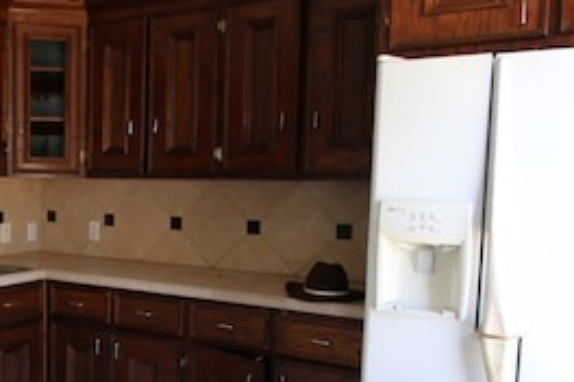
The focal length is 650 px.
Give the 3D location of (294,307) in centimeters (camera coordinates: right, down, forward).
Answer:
(2, 46, 259)

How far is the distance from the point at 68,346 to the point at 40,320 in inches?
7.6

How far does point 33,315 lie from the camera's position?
2.97 m

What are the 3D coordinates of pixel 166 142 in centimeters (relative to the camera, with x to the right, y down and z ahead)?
(-59, -24, 311)

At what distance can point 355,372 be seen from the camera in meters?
2.51

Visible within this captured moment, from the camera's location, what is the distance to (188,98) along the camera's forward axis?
307 cm

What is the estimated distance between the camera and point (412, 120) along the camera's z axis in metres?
2.02

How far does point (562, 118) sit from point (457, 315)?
1.91 feet

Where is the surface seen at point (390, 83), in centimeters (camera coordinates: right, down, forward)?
(28, -31, 204)

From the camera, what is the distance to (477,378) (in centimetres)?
195

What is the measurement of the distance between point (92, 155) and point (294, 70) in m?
1.14

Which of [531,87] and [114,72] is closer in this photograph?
[531,87]

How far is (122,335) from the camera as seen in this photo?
2.91 meters

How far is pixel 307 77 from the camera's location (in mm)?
2836

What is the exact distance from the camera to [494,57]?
6.44 ft

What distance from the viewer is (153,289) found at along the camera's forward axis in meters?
2.84

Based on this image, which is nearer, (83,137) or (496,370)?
(496,370)

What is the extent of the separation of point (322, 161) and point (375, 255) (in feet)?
2.69

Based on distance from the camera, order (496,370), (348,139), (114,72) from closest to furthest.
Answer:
(496,370)
(348,139)
(114,72)

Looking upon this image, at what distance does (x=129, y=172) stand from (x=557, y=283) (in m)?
1.99

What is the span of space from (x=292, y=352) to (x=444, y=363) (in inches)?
29.9

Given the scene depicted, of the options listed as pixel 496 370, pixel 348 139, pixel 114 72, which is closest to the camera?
pixel 496 370

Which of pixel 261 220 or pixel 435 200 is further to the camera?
pixel 261 220
